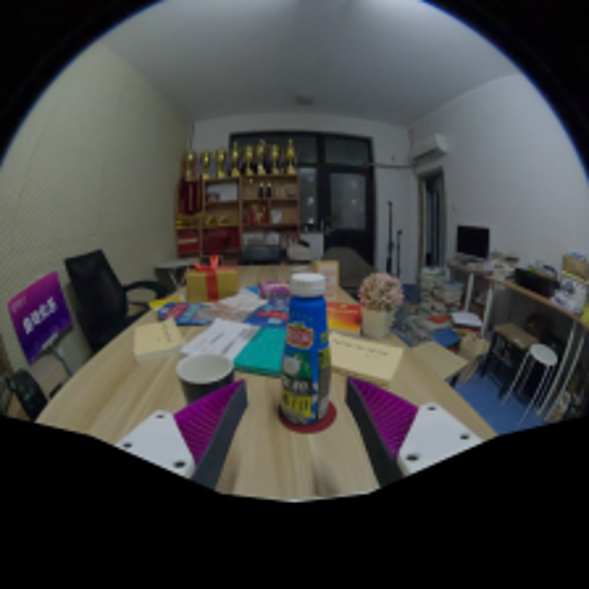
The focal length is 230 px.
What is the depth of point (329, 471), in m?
0.215
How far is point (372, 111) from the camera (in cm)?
267.2
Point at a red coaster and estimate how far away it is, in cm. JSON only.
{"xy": [308, 427], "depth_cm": 29.2}
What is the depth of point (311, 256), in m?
3.298
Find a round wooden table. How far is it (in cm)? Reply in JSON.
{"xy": [277, 469], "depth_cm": 22.0}
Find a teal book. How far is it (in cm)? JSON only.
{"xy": [261, 348], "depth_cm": 50.3}
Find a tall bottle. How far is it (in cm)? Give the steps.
Pixel: (306, 348)
Edges: (285, 348), (327, 348)
Apparent size = 327 - 285 = 42 px
True size ≈ 5.1 cm
Depth = focal length · true size / apparent size = 230 · 5.1 / 42 = 27.9 cm
